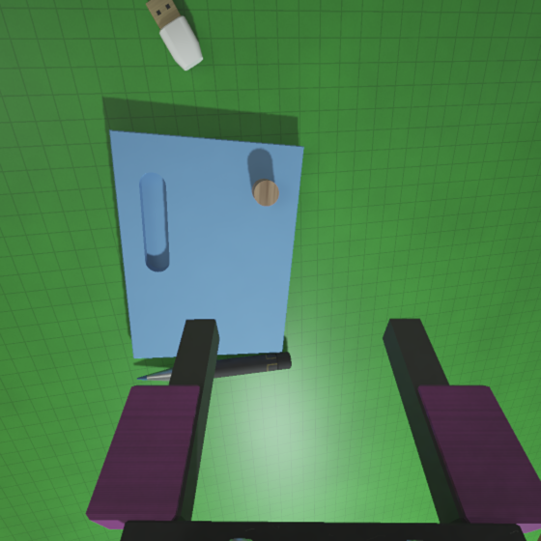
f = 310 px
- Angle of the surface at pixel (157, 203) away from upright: 90 degrees
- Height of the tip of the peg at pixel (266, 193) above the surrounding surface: 1 centimeter
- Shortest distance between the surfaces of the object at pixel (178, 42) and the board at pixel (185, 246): 3 centimeters
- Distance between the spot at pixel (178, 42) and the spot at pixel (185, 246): 10 centimeters
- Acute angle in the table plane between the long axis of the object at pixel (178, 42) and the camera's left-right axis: 60 degrees
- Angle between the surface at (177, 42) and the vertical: 88 degrees
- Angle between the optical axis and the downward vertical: 24 degrees
